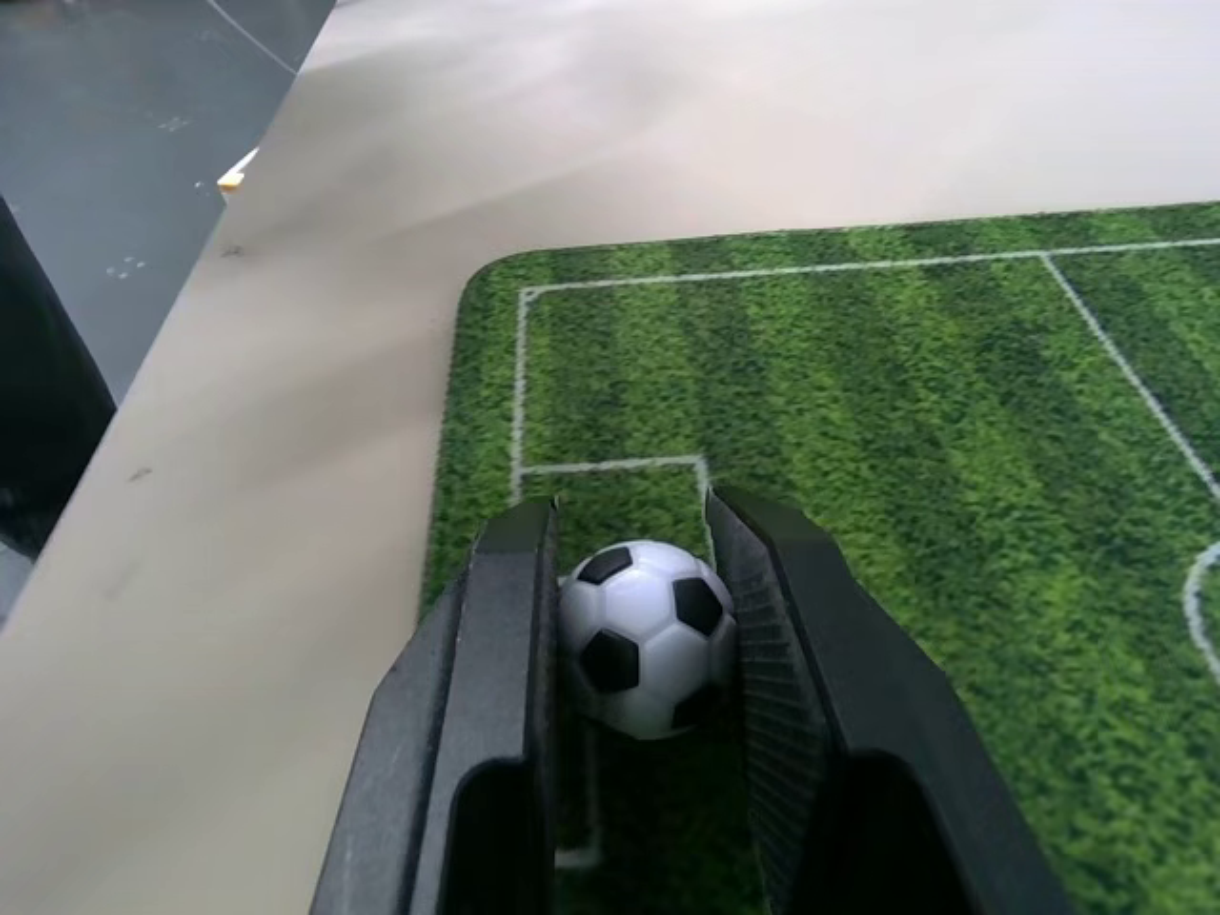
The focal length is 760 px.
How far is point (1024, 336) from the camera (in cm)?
14.0
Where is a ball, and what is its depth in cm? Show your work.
Pixel: (645, 610)
Opposite edges: (647, 542), (647, 738)
Apparent size = 738 − 542 = 196 px
Physical size ≈ 2.1 cm
Depth = focal length × physical size ÷ apparent size = 760 × 2.1 ÷ 196 = 8.1 cm
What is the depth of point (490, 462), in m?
0.13
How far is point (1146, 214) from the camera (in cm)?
16.1
